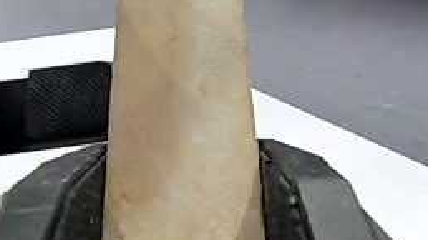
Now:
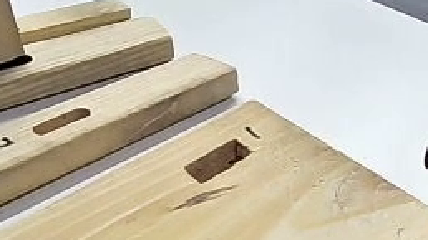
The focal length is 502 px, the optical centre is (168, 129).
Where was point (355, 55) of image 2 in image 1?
[392, 219]
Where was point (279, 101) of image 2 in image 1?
out of view
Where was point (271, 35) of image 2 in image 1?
hidden
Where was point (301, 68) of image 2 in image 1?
hidden
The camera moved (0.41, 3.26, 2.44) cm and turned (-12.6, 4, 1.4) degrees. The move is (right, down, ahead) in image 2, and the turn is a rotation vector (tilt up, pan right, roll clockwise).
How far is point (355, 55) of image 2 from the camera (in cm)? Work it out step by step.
In image 1: (392, 219)
Lens distortion: small
With the camera's turn undone = (392, 219) rotated by (12.6, -4, -1.4) degrees = (349, 102)
Parallax in y = 102 - 55 = 47 px
Pixels from centre = 102 - 129 = -27 px
Depth = (focal length × move down - pixels from centre × move ahead) / parallax = (502 × 3.26 - (-27) × 2.44) / 47 = (1636.52 - (-65.88)) / 47 = 1702.4 / 47 = 36.2 cm
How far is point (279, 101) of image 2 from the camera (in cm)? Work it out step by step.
In image 1: out of view, so can't triangulate
Depth by eye ≈ 31.7 cm
